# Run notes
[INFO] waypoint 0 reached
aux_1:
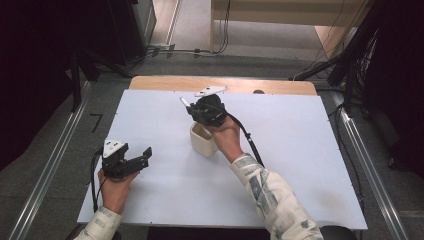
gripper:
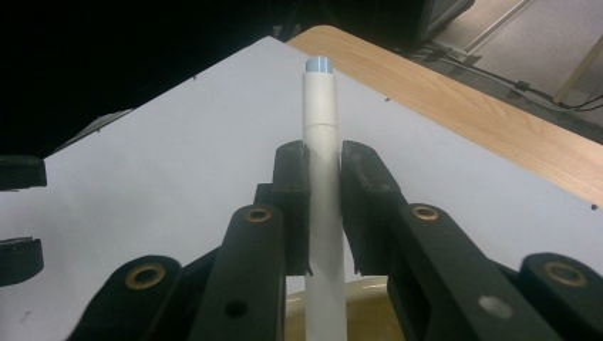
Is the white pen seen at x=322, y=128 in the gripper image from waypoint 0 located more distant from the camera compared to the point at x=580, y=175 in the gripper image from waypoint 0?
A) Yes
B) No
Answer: B)
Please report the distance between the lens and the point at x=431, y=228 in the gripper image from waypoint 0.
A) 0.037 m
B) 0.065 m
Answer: B)
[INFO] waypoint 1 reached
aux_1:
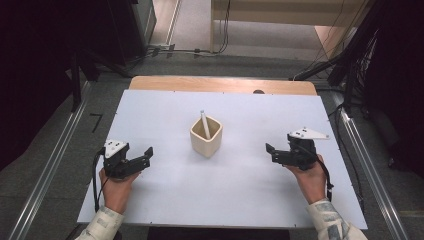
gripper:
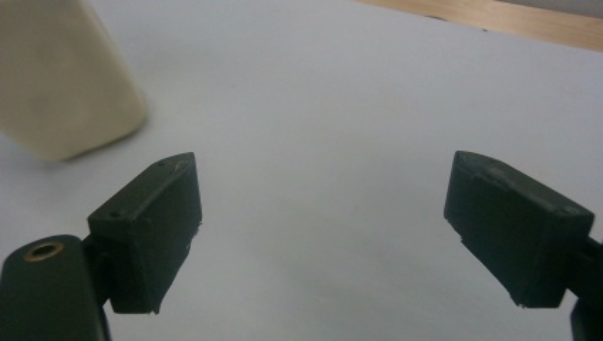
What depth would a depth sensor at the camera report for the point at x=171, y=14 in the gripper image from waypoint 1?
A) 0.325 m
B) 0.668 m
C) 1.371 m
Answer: A)
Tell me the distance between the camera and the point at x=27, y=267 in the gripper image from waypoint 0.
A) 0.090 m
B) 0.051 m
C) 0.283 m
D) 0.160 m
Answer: D)
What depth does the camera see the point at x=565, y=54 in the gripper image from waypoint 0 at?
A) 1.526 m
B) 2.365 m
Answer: A)
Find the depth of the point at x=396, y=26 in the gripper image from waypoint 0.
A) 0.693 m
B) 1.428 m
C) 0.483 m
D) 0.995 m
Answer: B)
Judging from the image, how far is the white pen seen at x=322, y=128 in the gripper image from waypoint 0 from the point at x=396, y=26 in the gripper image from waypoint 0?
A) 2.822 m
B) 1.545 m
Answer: B)
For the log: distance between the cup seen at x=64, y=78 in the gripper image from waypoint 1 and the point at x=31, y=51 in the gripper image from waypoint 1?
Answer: 0.019 m
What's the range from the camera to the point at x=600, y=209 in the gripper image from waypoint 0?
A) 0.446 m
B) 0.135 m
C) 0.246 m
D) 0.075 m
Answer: C)
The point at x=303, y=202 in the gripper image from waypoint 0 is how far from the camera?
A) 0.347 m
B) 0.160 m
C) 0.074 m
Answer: C)
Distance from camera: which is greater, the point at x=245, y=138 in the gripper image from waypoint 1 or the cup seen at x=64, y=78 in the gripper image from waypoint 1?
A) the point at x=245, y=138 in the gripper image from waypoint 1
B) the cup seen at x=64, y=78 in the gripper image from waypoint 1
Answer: A)
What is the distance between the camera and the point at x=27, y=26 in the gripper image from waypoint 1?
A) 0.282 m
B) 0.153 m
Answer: B)
